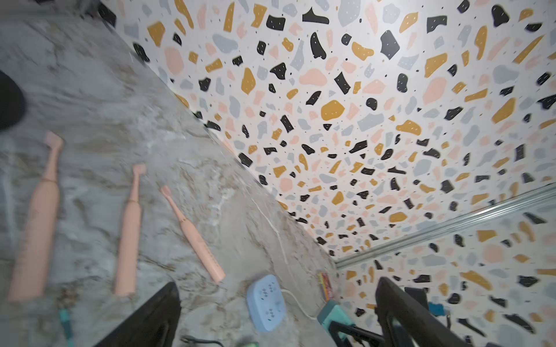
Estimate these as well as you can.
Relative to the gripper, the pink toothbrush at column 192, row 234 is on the left.
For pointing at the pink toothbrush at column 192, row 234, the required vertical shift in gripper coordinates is down.
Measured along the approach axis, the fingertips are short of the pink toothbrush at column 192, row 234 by 9.3 inches.
